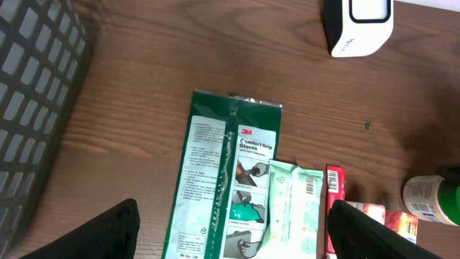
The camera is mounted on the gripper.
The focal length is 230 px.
To blur out the barcode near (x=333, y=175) for privacy, which half of the image should I blur, left or right?
a) right
b) left
Answer: a
If one sentence says the barcode is not left of centre and another says the barcode is not right of centre, which sentence is correct, the second or the first?
a) the second
b) the first
Answer: b
